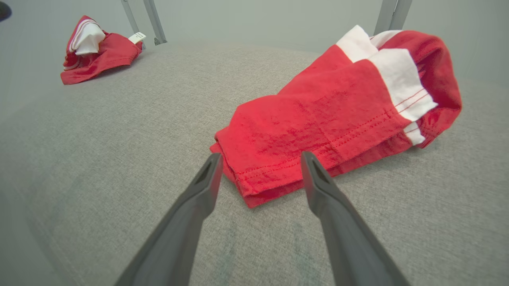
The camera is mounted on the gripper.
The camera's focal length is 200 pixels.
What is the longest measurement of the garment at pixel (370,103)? Maybe 205 mm.
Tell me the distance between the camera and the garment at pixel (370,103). Looks like 147 mm.
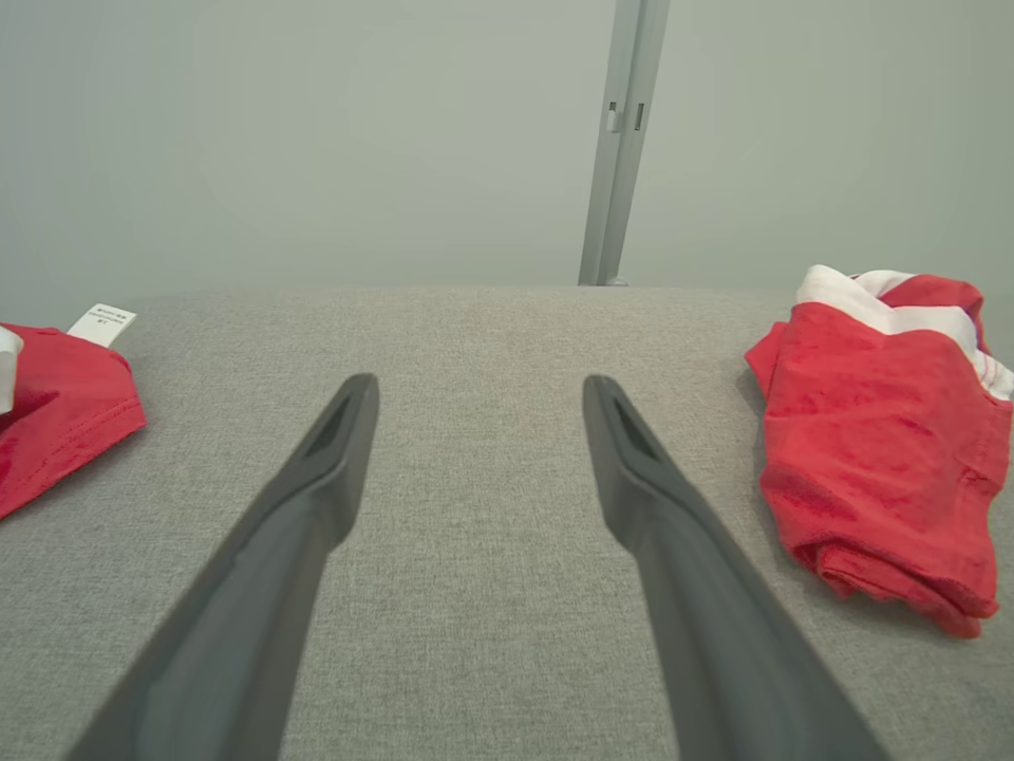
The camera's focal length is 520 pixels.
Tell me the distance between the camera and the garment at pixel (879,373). Looks like 251 mm.
